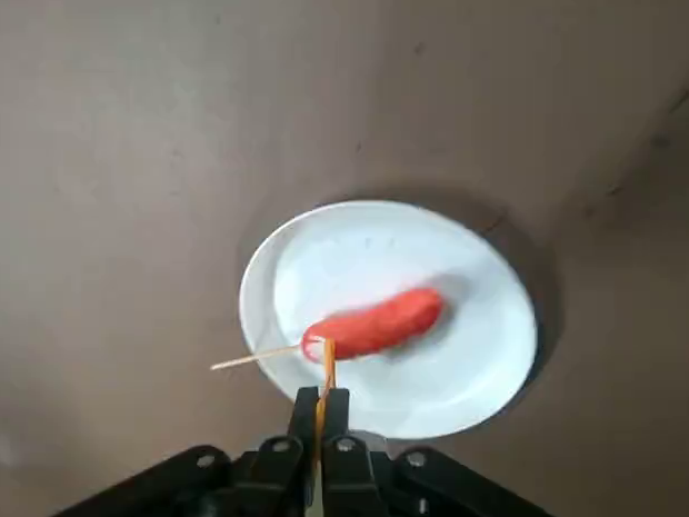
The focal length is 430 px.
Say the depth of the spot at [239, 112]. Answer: Roughly 24.1 cm from the viewpoint.
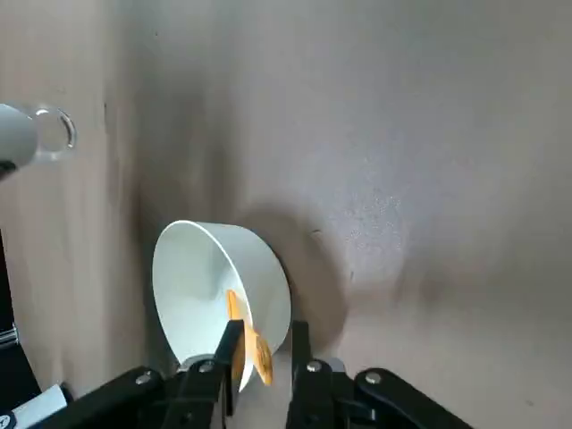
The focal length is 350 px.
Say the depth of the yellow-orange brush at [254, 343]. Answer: Roughly 16.3 cm from the viewpoint.
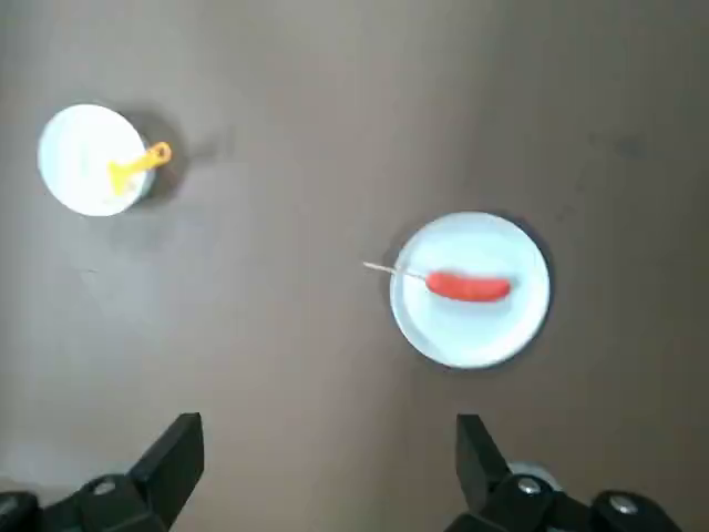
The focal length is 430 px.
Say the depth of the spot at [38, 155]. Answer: Roughly 51.2 cm from the viewpoint.
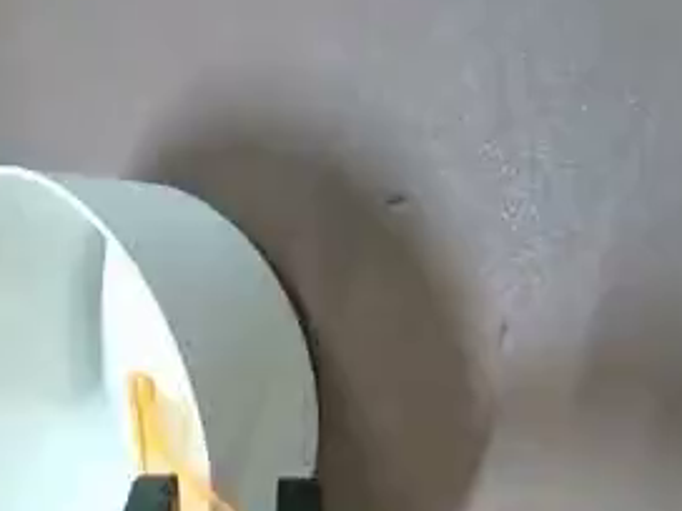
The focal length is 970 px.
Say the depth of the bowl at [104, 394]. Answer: Roughly 27.4 cm from the viewpoint.
